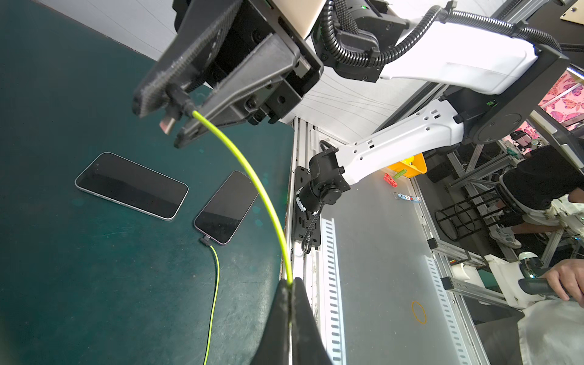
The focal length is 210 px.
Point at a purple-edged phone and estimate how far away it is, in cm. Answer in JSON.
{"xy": [220, 218], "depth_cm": 38.5}
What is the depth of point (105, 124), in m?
0.38
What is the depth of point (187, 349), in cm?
27.4
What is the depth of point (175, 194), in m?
0.37
